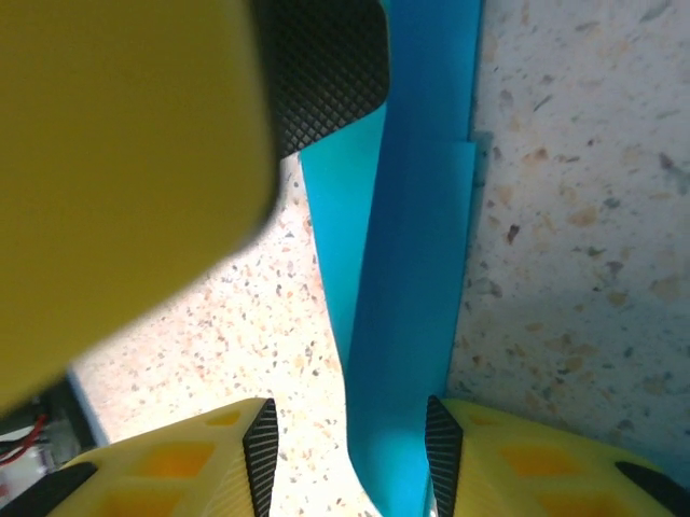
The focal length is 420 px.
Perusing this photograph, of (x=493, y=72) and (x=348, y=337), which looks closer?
(x=493, y=72)

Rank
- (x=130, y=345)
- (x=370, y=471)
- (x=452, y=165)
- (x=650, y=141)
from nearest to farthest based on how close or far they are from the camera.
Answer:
(x=650, y=141) → (x=452, y=165) → (x=370, y=471) → (x=130, y=345)

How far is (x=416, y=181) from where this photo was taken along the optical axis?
91 mm

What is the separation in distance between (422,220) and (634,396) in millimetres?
50

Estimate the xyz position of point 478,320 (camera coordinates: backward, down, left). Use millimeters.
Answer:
(-87, 12, -27)

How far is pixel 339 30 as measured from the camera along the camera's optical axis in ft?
0.198

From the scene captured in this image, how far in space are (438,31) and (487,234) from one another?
41mm

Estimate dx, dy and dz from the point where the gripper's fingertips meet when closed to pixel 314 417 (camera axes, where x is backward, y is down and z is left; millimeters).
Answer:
(-33, 12, 11)

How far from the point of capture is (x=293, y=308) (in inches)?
5.01

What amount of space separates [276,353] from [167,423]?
105mm

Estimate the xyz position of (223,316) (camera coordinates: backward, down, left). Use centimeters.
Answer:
(-15.6, 2.0, 4.5)

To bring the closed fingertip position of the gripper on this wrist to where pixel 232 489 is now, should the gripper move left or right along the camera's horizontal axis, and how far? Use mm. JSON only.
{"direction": "left", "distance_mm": 19}

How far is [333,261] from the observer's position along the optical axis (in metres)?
0.111

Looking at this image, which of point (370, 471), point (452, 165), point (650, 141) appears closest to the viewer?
point (650, 141)

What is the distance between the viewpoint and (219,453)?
6.6 centimetres

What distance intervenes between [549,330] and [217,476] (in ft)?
0.201

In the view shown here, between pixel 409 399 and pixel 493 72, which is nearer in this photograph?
pixel 493 72

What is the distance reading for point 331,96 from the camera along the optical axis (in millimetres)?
65

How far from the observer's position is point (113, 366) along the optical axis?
24.7 centimetres

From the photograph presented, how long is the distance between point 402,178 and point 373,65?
0.034 meters

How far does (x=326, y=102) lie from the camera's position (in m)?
0.065

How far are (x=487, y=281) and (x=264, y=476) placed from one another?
6.0 cm

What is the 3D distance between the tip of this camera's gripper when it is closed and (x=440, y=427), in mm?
20

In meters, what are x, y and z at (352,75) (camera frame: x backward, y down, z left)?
(-0.063, -0.028, -0.001)

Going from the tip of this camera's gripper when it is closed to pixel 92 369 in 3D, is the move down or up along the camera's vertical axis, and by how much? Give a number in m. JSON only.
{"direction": "down", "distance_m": 0.037}

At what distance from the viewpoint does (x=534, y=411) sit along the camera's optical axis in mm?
81

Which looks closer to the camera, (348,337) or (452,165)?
(452,165)
